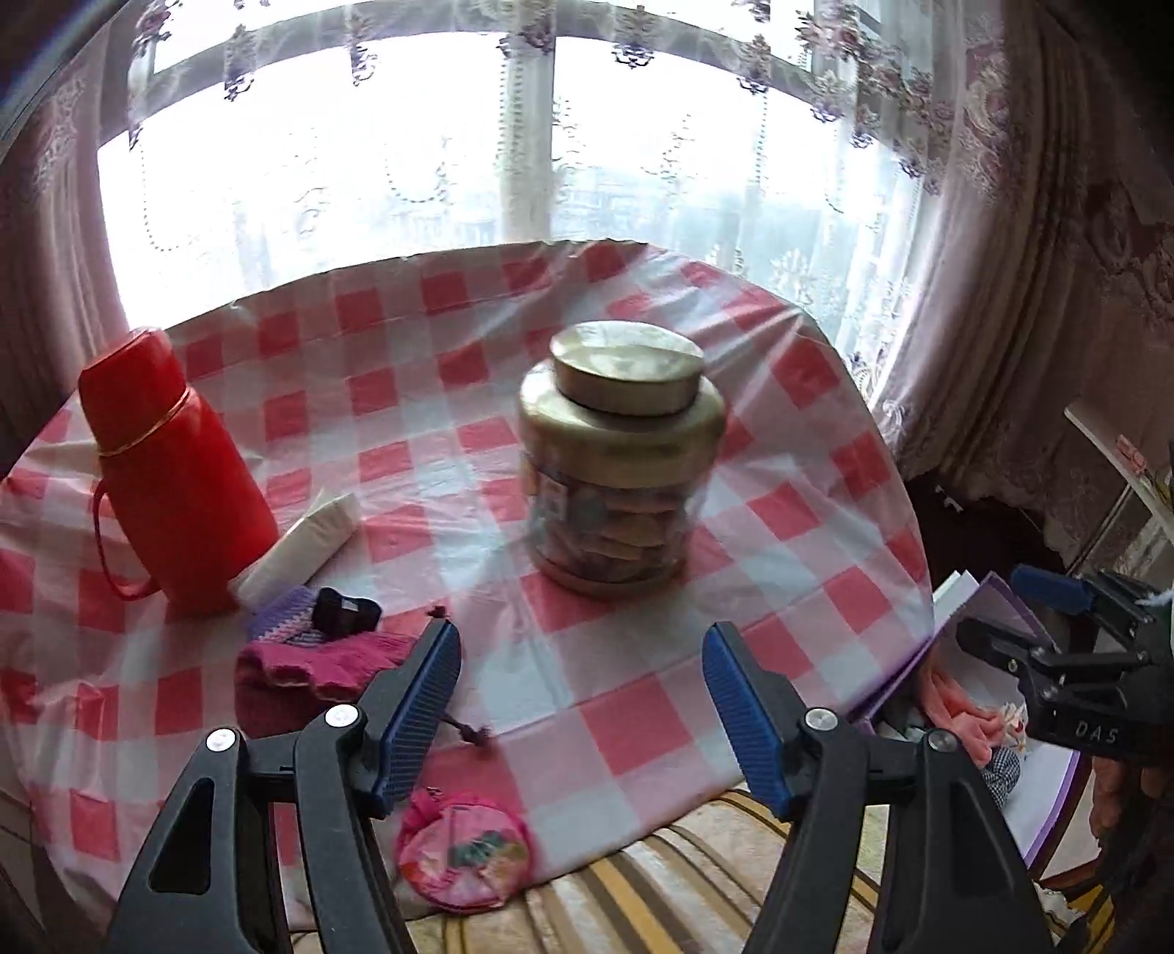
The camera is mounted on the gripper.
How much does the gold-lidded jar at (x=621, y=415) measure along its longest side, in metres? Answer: 0.194 metres
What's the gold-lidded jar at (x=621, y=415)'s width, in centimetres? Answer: 12.0 centimetres
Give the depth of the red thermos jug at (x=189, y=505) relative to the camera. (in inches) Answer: 9.5 inches
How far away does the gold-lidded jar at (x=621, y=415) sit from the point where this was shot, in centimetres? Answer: 25.1 centimetres
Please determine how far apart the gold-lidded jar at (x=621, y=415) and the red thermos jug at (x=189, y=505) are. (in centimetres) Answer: 31.4 centimetres
